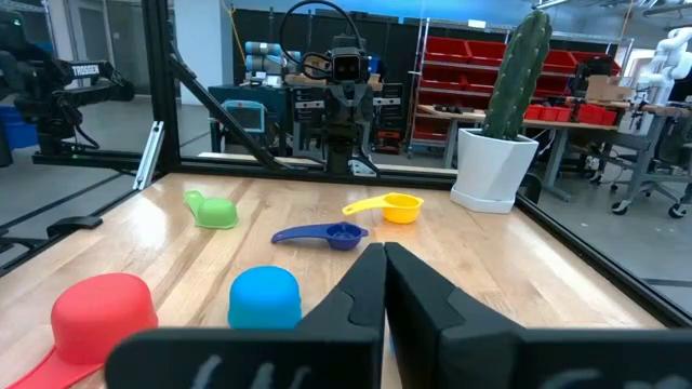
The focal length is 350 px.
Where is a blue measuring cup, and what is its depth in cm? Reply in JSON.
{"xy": [342, 233], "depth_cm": 48.9}
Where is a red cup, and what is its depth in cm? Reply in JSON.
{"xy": [104, 311], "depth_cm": 27.5}
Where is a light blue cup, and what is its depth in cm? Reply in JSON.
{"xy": [265, 295], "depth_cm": 31.8}
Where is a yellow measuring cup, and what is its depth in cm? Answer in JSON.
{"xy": [400, 204], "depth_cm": 59.5}
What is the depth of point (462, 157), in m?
0.660
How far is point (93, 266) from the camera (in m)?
0.400
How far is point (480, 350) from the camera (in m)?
0.044
